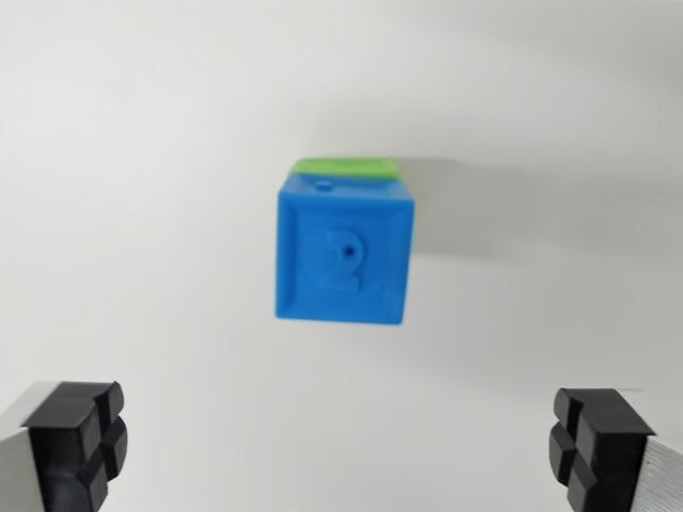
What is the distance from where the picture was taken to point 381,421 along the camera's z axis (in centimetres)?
35.3

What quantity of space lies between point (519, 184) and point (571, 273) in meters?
0.064

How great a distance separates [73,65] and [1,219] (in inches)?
3.95

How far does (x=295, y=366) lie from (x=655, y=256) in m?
0.226

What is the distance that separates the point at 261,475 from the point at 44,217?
0.699ft

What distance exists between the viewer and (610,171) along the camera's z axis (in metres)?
0.304

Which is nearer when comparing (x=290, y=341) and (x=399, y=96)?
(x=399, y=96)

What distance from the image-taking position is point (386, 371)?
343 mm

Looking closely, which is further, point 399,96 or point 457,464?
point 457,464

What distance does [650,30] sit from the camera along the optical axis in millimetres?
283

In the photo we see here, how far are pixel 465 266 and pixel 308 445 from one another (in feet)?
0.518

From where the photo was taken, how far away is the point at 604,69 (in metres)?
0.289

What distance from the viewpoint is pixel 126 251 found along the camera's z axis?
321mm

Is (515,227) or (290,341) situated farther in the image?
(290,341)

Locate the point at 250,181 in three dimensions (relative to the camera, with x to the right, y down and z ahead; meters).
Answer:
(-0.057, -0.043, 0.308)

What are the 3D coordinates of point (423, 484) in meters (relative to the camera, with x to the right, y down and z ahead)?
(0.050, 0.153, 0.367)

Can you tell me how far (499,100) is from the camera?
0.294m

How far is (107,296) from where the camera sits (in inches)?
12.98

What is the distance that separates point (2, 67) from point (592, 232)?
0.339 m

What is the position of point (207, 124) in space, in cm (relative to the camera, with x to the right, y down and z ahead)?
(-7.8, -7.4, 29.9)

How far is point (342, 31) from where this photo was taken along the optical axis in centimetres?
28.4
